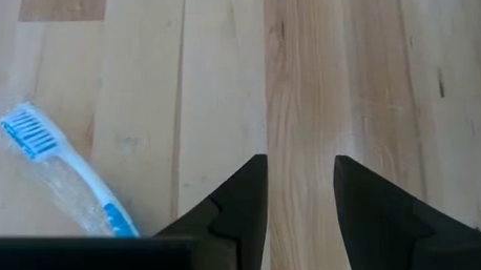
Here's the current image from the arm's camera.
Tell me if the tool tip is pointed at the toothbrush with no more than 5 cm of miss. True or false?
false
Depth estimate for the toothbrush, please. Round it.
The depth is 16 cm.
